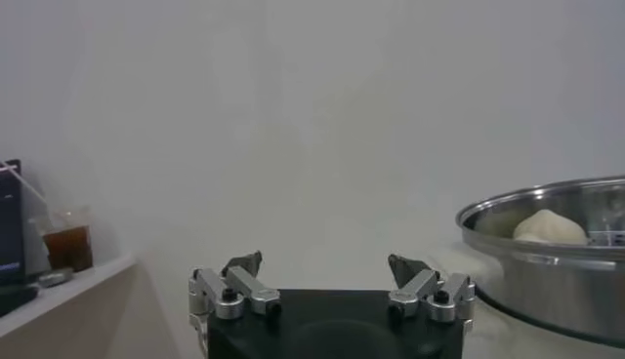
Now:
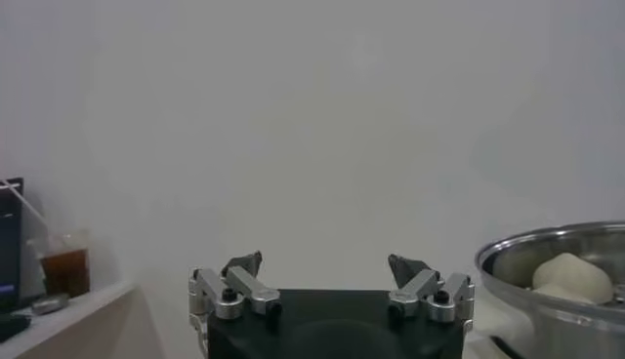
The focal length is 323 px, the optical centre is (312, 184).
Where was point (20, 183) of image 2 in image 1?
[17, 165]
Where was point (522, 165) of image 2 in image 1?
[509, 130]
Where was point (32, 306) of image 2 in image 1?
[38, 280]
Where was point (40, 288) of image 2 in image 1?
[45, 264]
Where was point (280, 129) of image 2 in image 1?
[271, 102]
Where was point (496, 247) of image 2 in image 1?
[478, 207]
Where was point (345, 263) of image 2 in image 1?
[338, 232]
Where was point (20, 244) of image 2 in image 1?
[21, 223]
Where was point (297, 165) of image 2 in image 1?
[288, 137]
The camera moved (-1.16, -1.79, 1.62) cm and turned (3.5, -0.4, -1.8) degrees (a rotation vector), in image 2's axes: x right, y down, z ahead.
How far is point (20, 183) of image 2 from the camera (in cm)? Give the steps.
In image 1: (17, 165)
Lens distortion: small
Corrected for the turn = (17, 165) rotated by (-3.5, 0.4, 1.8) degrees = (22, 176)
Disparity in y = 176 - 183 = -7 px, too small to triangulate
Depth by eye ≈ 66.7 cm
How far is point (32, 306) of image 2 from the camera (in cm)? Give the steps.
In image 1: (38, 280)
Lens distortion: small
Corrected for the turn = (38, 280) rotated by (-3.5, 0.4, 1.8) degrees = (33, 292)
Disparity in y = 292 - 306 = -14 px
Pixels from centre = 292 - 184 = 108 px
Depth = (focal length * move down - pixels from centre * move ahead) / disparity = (323 * (-1.79) - 108 * 1.62) / (-14) = (-578.17 - 174.96) / (-14) = -753.13 / (-14) = 53.8 cm
